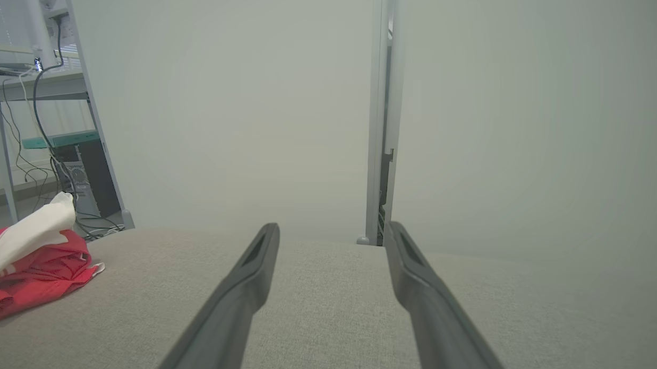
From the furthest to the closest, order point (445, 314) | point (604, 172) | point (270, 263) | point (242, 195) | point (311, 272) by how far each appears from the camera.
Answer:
point (242, 195) > point (604, 172) > point (311, 272) > point (270, 263) > point (445, 314)

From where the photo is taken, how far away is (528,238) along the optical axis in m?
0.64

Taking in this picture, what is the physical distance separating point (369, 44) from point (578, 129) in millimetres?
492

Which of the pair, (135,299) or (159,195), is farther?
(159,195)

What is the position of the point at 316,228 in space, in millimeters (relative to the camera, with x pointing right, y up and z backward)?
(-37, -132, -794)

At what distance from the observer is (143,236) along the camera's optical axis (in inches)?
20.20

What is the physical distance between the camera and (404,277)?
0.259ft

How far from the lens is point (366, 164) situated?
70.3 cm

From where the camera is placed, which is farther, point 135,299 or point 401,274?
point 135,299

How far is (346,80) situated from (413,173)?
0.953 ft

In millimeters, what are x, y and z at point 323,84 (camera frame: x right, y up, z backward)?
(-13, 257, -669)

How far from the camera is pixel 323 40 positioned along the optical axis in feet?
2.09

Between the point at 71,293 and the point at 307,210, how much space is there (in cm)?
53.2

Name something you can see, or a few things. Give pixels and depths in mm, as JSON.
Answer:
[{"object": "garment", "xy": [36, 260], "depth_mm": 334}]

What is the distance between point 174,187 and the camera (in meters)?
0.88

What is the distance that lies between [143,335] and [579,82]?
0.84 meters

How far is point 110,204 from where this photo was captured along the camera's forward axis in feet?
4.71

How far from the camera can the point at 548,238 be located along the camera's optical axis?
0.62 meters
